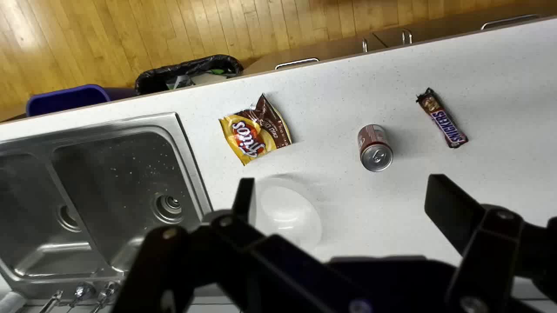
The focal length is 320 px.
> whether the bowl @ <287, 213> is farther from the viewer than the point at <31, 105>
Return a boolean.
false
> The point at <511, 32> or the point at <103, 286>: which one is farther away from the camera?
point at <103, 286>
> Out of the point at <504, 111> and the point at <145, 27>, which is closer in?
point at <504, 111>
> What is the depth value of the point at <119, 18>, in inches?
60.4
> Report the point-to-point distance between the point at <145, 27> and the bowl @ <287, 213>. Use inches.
49.9
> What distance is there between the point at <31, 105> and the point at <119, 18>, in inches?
23.1
